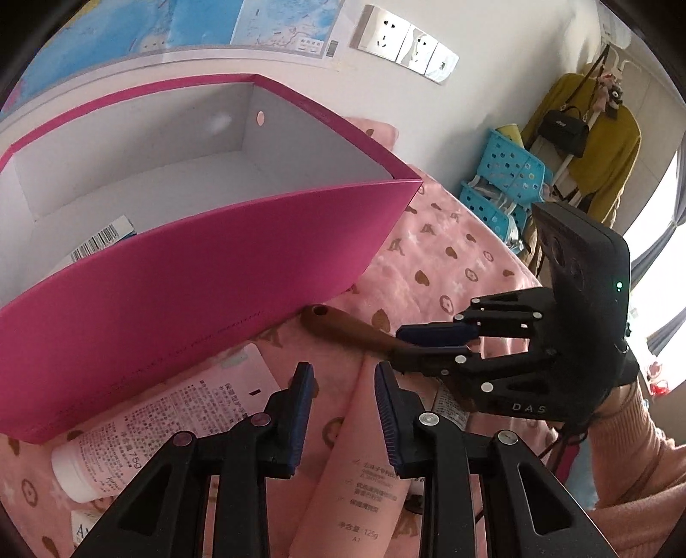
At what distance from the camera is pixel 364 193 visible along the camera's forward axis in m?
0.11

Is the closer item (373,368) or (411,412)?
(411,412)

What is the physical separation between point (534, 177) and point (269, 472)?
0.86 meters

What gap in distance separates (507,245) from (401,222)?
67.5cm

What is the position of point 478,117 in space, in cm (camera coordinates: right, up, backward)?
(36.9, 50.5, -52.7)

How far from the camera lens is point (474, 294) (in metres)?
0.26

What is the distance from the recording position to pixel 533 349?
0.13 metres

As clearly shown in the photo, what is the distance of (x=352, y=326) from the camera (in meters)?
0.18

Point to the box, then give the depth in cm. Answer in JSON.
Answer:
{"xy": [193, 275], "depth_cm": 8.2}

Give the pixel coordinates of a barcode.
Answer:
(103, 241)

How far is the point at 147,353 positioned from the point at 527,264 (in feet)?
4.03

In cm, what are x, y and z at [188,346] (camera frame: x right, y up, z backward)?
(-7.9, -2.2, -11.6)

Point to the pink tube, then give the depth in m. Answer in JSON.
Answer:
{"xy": [360, 472], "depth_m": 0.111}

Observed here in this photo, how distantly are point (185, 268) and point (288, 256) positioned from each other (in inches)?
1.91

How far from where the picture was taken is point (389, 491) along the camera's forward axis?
0.11m

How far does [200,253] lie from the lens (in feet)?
0.25

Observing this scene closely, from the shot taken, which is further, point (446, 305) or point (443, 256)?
point (443, 256)

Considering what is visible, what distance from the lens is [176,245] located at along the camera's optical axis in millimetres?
67

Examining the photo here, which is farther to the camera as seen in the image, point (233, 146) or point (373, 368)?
point (233, 146)

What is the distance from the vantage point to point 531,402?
0.11 metres
